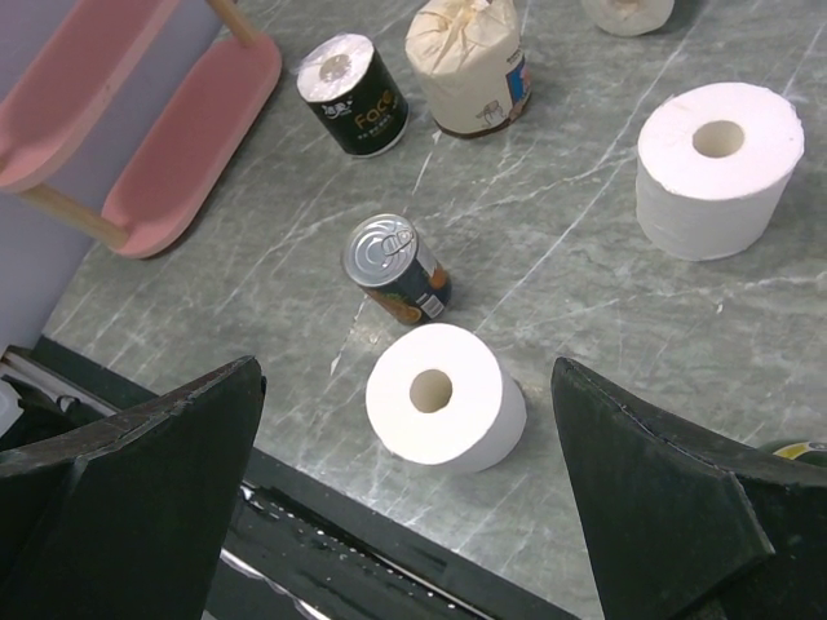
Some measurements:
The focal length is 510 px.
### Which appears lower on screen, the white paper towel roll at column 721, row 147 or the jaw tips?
The jaw tips are lower in the image.

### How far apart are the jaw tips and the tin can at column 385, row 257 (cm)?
Measured at the fingertips, my distance to the tin can at column 385, row 257 is 30.7 centimetres.

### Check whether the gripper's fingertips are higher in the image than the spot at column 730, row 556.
Yes.

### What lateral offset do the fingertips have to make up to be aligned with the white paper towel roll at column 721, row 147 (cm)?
Measured sideways from the fingers, the position of the white paper towel roll at column 721, row 147 is 24.2 centimetres right.

